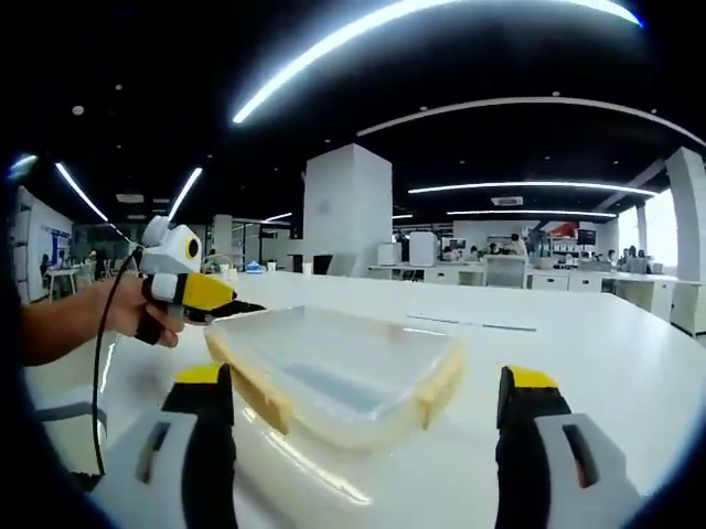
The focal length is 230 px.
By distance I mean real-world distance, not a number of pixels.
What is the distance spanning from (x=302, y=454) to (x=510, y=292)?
906 mm

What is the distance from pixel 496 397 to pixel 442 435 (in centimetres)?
8.3

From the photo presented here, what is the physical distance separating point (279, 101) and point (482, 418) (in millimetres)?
3122

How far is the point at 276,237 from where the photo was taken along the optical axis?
524.6cm

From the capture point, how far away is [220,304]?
0.16 metres

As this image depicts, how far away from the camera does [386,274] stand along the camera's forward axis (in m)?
3.03

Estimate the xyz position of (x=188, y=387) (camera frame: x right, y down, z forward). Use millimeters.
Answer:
(-75, 50, 67)

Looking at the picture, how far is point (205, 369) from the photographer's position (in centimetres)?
8.6

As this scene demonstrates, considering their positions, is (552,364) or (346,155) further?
(346,155)

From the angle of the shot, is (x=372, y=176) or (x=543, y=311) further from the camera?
(x=372, y=176)

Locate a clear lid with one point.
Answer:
(337, 373)

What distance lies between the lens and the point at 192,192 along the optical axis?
170.48 inches

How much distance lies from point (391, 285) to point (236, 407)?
35.83 inches

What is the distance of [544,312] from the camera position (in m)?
0.48

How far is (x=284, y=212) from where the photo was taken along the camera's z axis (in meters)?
4.83

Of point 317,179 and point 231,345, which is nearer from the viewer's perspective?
point 231,345

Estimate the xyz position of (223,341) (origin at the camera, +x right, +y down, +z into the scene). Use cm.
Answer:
(-10.2, 5.1, 13.9)

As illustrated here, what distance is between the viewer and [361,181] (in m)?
3.19
